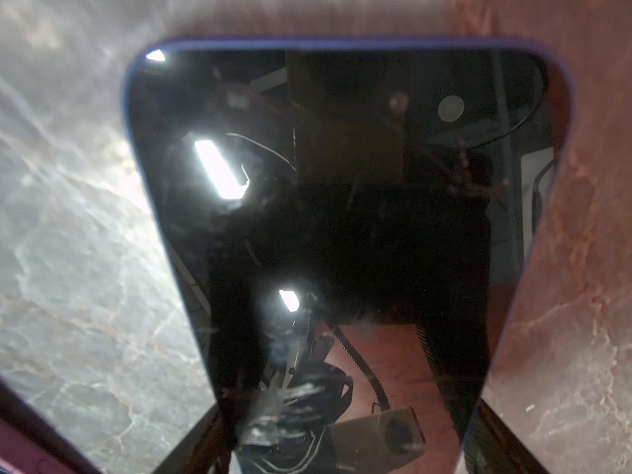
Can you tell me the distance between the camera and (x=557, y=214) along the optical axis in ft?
0.218

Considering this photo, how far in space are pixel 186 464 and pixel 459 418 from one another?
2.93 inches

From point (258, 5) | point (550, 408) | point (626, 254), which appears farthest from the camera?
point (550, 408)

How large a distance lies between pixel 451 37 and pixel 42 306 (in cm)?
10.2

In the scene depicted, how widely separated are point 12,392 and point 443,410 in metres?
0.120

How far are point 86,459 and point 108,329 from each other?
6.1cm

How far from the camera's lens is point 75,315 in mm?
79

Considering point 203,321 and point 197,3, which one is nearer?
point 197,3

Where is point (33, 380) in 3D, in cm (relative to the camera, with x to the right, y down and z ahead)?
(-7.5, 3.6, 8.9)

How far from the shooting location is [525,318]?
82mm

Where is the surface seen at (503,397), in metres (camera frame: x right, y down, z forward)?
(0.067, 0.054, 0.101)

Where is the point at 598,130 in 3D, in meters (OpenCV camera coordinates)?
(0.059, -0.021, 0.057)

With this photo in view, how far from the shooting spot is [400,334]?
0.072 m

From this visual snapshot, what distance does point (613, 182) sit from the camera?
62 mm

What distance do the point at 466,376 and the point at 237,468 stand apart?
0.294ft

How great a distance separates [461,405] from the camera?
0.083 meters

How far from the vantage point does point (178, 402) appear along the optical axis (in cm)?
9.6

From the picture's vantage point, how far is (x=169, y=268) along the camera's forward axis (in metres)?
0.073

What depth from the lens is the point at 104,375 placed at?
0.292 ft

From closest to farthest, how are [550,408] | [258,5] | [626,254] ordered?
1. [258,5]
2. [626,254]
3. [550,408]

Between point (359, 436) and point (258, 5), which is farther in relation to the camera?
point (359, 436)

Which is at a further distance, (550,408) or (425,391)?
(550,408)

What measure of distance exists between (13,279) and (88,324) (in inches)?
0.67
